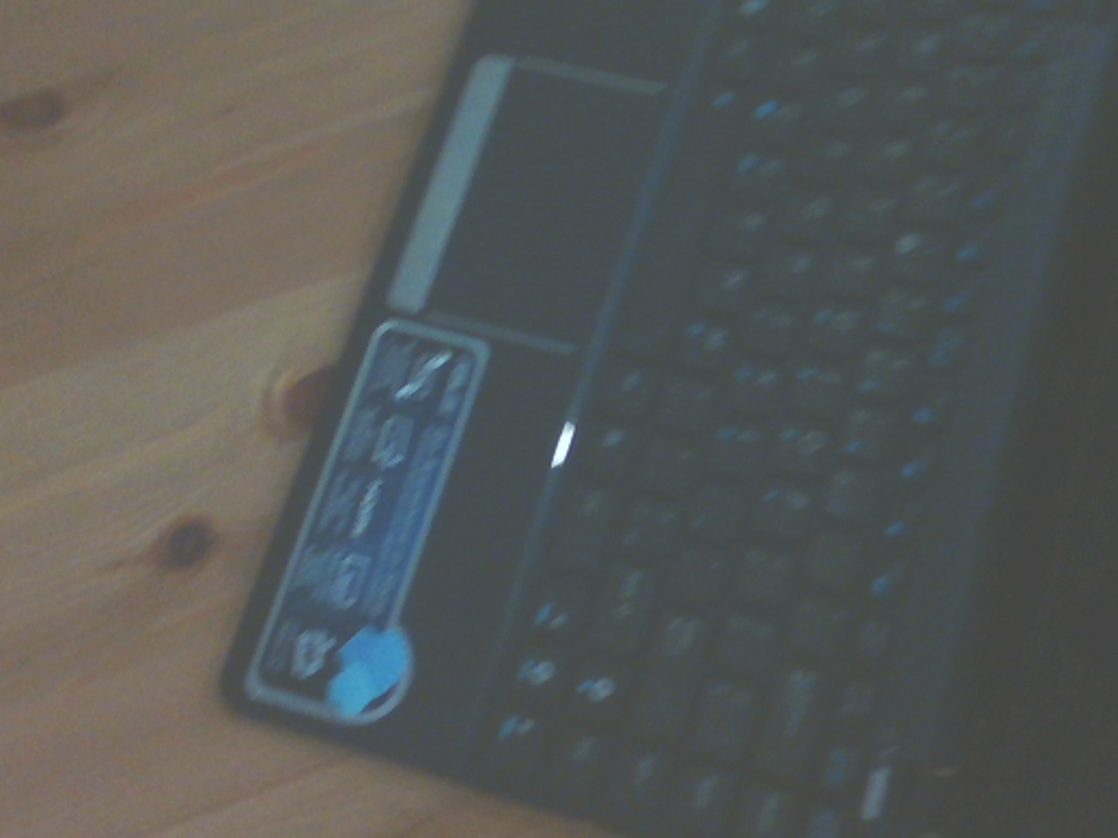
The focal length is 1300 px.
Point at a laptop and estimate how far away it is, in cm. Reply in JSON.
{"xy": [645, 531], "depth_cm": 37.1}
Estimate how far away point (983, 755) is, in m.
0.347
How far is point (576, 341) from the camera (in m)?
0.389
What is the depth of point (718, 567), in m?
0.367
